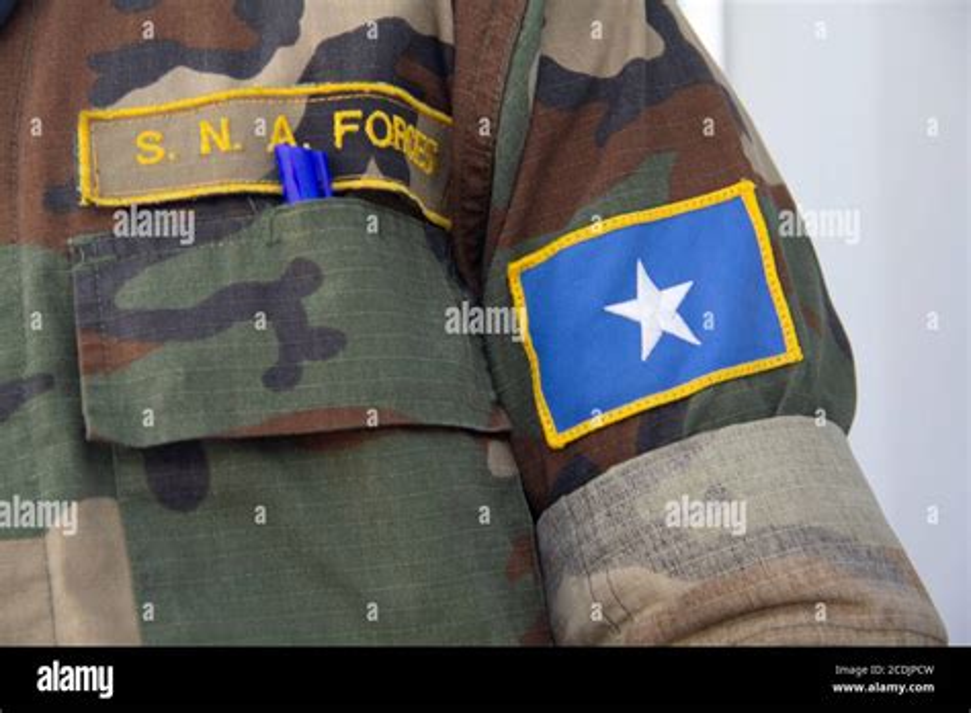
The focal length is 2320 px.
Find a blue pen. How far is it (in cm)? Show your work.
Pixel: (302, 173)
Edge pixels: (279, 144), (322, 197)
Size in pixels = √((322 − 279)² + (197 − 144)²) = 68 px
Real size ≈ 2.3 cm
Depth = focal length × real size ÷ size in pixels = 2320 × 2.3 ÷ 68 = 78.5 cm
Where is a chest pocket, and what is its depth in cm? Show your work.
Pixel: (273, 330)
Edge pixels: (80, 334), (474, 339)
Size in pixels = √((474 − 80)² + (339 − 334)²) = 394 px
Real size ≈ 12.8 cm
Depth = focal length × real size ÷ size in pixels = 2320 × 12.8 ÷ 394 = 75.4 cm
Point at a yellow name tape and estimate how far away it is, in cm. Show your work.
Pixel: (250, 136)
Edge pixels: (78, 152), (447, 140)
Size in pixels = √((447 − 78)² + (152 − 140)²) = 369 px
Real size ≈ 12.4 cm
Depth = focal length × real size ÷ size in pixels = 2320 × 12.4 ÷ 369 = 78.0 cm
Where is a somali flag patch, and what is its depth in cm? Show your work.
Pixel: (650, 310)
Edge pixels: (531, 363), (771, 257)
Size in pixels = √((771 − 531)² + (363 − 257)²) = 262 px
Real size ≈ 8.6 cm
Depth = focal length × real size ÷ size in pixels = 2320 × 8.6 ÷ 262 = 76.2 cm
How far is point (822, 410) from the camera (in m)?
0.761
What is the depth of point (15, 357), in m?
0.742
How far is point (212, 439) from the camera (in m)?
0.740
